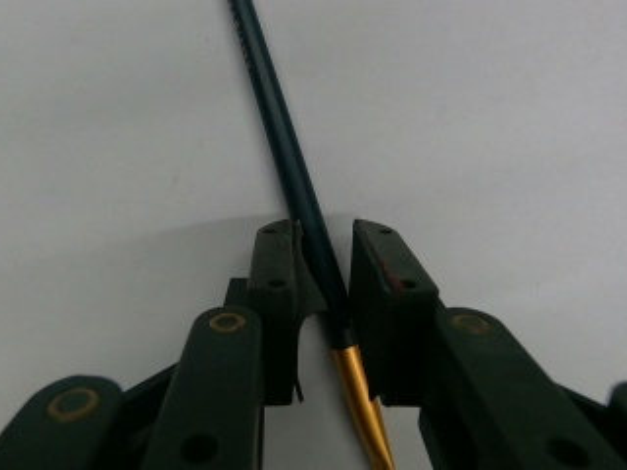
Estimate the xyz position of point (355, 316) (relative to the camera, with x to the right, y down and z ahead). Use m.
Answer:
(0.009, 0.017, 0.090)

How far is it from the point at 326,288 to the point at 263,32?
6.6 centimetres

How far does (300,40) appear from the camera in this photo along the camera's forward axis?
10.8cm

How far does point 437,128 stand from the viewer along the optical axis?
11.2cm

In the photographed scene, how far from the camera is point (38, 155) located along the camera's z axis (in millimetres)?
100

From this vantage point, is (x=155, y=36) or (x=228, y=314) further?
(x=155, y=36)

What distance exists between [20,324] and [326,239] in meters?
0.079

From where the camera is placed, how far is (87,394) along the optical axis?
0.179ft

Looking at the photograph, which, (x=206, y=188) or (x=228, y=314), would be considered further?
(x=206, y=188)

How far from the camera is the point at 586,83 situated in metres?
0.117

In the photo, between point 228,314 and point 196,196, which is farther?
point 196,196

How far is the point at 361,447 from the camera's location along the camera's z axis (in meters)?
0.111

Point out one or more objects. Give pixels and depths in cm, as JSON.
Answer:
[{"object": "thin dark brush handle", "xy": [283, 126], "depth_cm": 10.6}]

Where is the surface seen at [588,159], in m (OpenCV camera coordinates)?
(0.073, -0.020, 0.118)

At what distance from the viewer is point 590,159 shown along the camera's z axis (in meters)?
0.118

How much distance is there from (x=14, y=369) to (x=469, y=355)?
10.5 centimetres

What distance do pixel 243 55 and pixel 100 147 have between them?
0.043 m

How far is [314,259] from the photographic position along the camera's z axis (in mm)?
94
